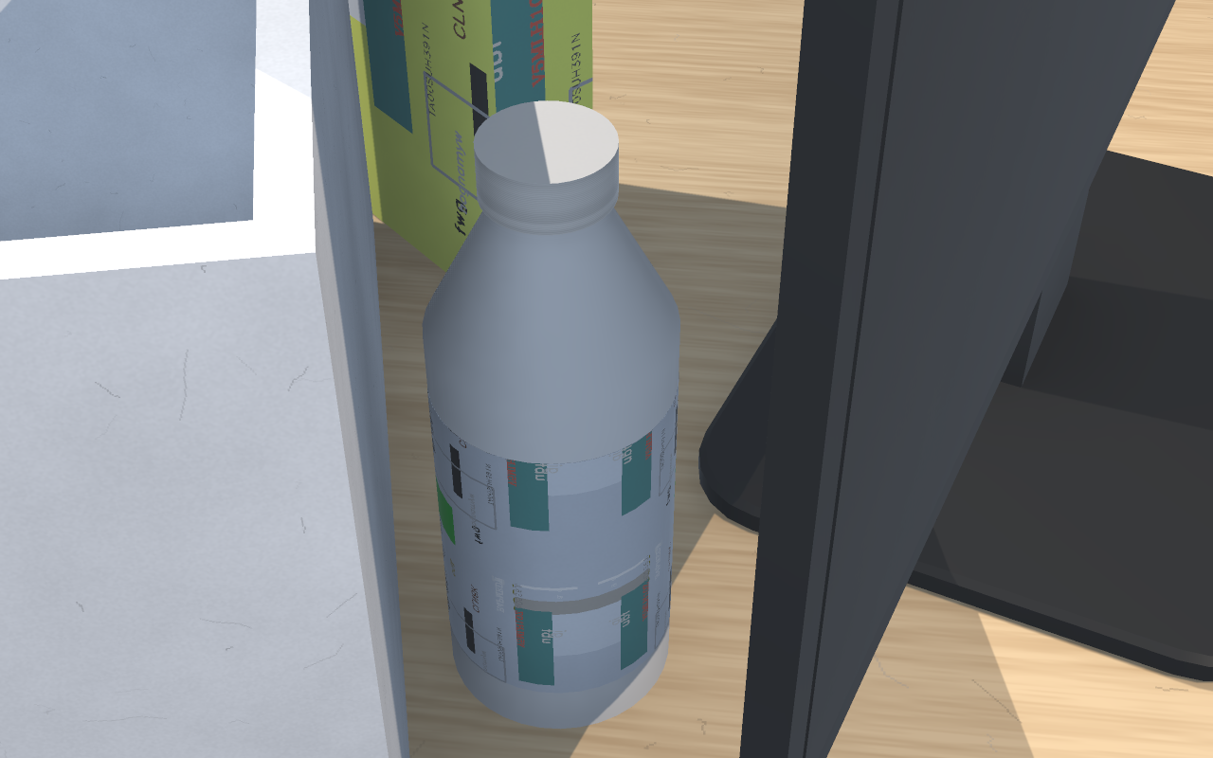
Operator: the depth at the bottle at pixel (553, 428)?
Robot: 0.373 metres.
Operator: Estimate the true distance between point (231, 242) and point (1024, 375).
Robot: 0.339 metres.
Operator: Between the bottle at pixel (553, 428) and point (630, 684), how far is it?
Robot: 0.099 metres.
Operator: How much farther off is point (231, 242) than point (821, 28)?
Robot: 0.050 metres.
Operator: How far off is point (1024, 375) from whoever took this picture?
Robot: 0.525 metres.
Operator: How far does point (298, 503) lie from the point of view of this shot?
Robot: 0.268 metres.
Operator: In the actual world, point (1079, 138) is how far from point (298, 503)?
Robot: 0.206 metres.
